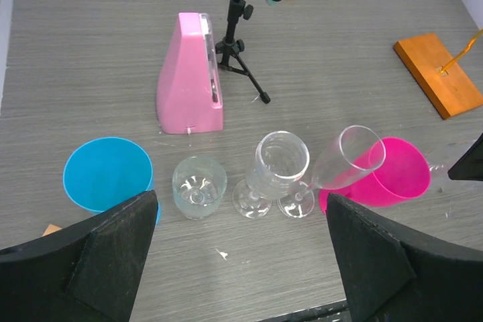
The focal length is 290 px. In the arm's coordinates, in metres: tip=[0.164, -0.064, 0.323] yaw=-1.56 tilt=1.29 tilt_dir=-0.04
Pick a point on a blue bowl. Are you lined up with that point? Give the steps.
Blue bowl: pixel (109, 167)
Going straight down, the gripper lands at: (205, 257)
Gap right in the picture: about -0.127 m
Gap up in the picture: about 0.091 m
Picture right, in the arm's axes = (cos(yaw), sin(yaw)) = (cos(-1.56), sin(-1.56)) = (0.011, -1.000)
Picture up, in the arm's axes = (-sin(yaw), cos(yaw)) = (1.000, 0.011)
Move = gap right * picture right + gap up * picture up = -0.127 * (0.011, -1.000) + 0.091 * (1.000, 0.011) = (0.090, 0.128) m
New position = tip + move = (0.164, -0.064) + (0.090, 0.128) = (0.254, 0.064) m
Length of the move = sqrt(0.090^2 + 0.128^2) = 0.156 m
Lined up (within 0.02 m)? 0.156 >= 0.02, so no
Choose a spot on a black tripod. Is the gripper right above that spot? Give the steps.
Black tripod: pixel (229, 47)
Going straight down, the gripper lands at: (205, 257)
Gap right in the picture: about 0.018 m
Gap up in the picture: about 0.345 m
Picture right, in the arm's axes = (cos(yaw), sin(yaw)) = (cos(-1.56), sin(-1.56)) = (0.011, -1.000)
Picture up, in the arm's axes = (-sin(yaw), cos(yaw)) = (1.000, 0.011)
Move = gap right * picture right + gap up * picture up = 0.018 * (0.011, -1.000) + 0.345 * (1.000, 0.011) = (0.345, -0.014) m
New position = tip + move = (0.164, -0.064) + (0.345, -0.014) = (0.509, -0.078) m
Length of the move = sqrt(0.345^2 + (-0.014)^2) = 0.345 m
Lined up (within 0.02 m)? 0.345 >= 0.02, so no
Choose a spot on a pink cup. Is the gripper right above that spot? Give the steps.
Pink cup: pixel (397, 182)
Going straight down, the gripper lands at: (205, 257)
Gap right in the picture: about 0.254 m
Gap up in the picture: about 0.092 m
Picture right, in the arm's axes = (cos(yaw), sin(yaw)) = (cos(-1.56), sin(-1.56)) = (0.011, -1.000)
Picture up, in the arm's axes = (-sin(yaw), cos(yaw)) = (1.000, 0.011)
Move = gap right * picture right + gap up * picture up = 0.254 * (0.011, -1.000) + 0.092 * (1.000, 0.011) = (0.095, -0.253) m
New position = tip + move = (0.164, -0.064) + (0.095, -0.253) = (0.259, -0.317) m
Length of the move = sqrt(0.095^2 + (-0.253)^2) = 0.270 m
Lined up (within 0.02 m)? 0.270 >= 0.02, so no
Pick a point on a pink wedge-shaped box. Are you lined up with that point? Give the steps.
Pink wedge-shaped box: pixel (190, 97)
Going straight down, the gripper lands at: (205, 257)
Gap right in the picture: about -0.039 m
Gap up in the picture: about 0.215 m
Picture right, in the arm's axes = (cos(yaw), sin(yaw)) = (cos(-1.56), sin(-1.56)) = (0.011, -1.000)
Picture up, in the arm's axes = (-sin(yaw), cos(yaw)) = (1.000, 0.011)
Move = gap right * picture right + gap up * picture up = -0.039 * (0.011, -1.000) + 0.215 * (1.000, 0.011) = (0.215, 0.041) m
New position = tip + move = (0.164, -0.064) + (0.215, 0.041) = (0.379, -0.023) m
Length of the move = sqrt(0.215^2 + 0.041^2) = 0.219 m
Lined up (within 0.02 m)? 0.219 >= 0.02, so no
